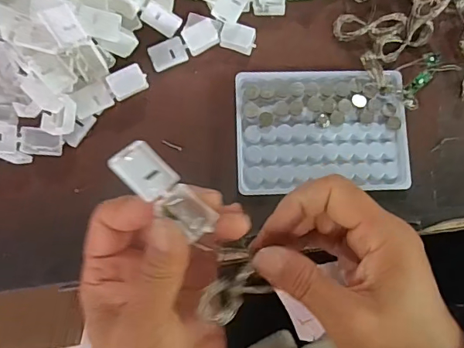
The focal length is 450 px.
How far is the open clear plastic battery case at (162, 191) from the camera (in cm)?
22.4
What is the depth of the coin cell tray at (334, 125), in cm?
34.9
